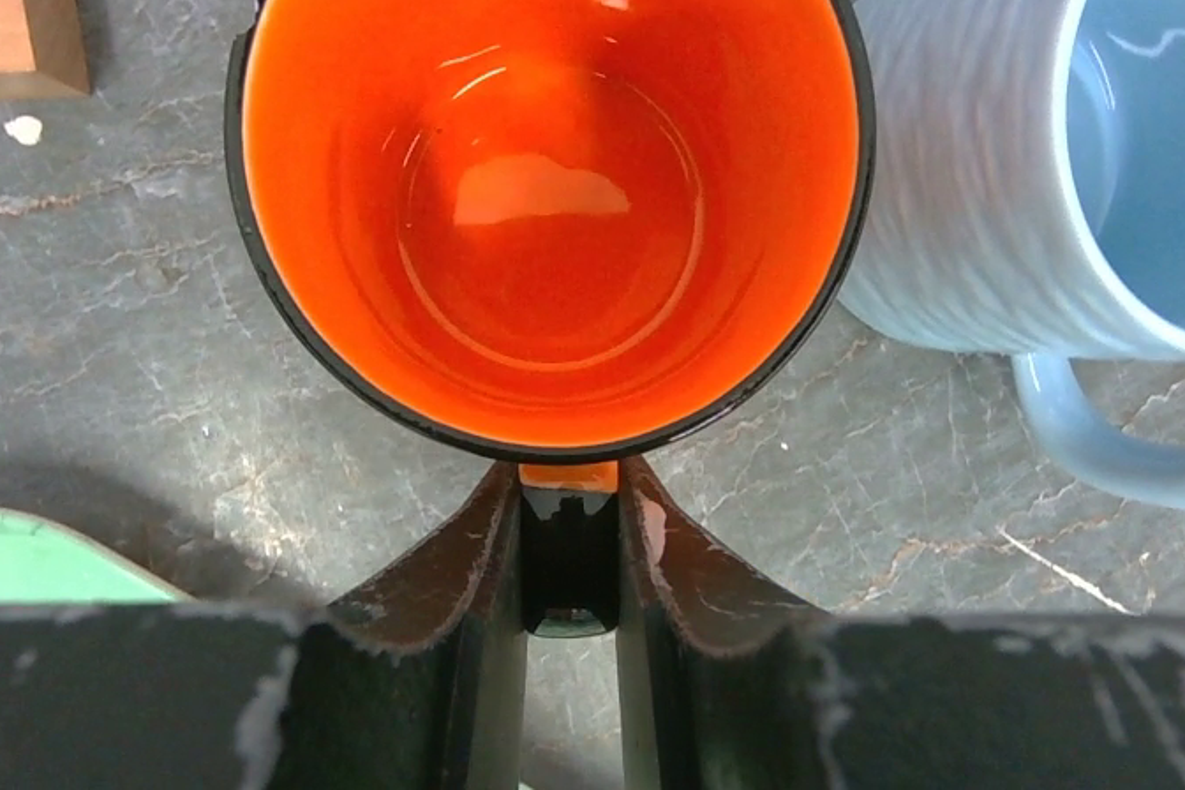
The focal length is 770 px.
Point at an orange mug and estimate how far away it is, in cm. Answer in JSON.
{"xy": [551, 129], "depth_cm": 15.3}
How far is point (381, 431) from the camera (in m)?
0.189
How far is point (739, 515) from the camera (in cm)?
21.1
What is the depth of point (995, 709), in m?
0.031
